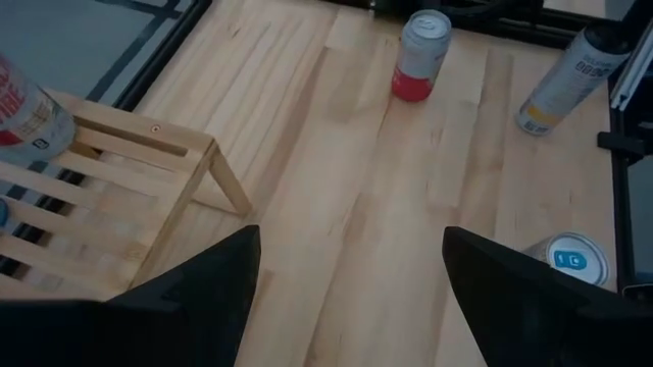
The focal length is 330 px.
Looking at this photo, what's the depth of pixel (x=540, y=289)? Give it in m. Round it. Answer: Looking through the camera, pixel (x=540, y=289) is about 0.07 m away.
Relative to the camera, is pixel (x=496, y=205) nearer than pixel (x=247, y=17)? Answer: Yes
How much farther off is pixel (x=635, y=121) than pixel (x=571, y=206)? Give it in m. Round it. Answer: Subtracting the depth of pixel (x=571, y=206) from that of pixel (x=635, y=121) gives 0.07 m.
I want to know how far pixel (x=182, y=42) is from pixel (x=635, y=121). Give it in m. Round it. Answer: The distance separating pixel (x=182, y=42) and pixel (x=635, y=121) is roughly 0.77 m.
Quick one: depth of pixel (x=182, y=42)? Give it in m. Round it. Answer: The distance from the camera to pixel (x=182, y=42) is 0.59 m.
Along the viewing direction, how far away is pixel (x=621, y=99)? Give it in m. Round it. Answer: The camera sees pixel (x=621, y=99) at a depth of 0.52 m.
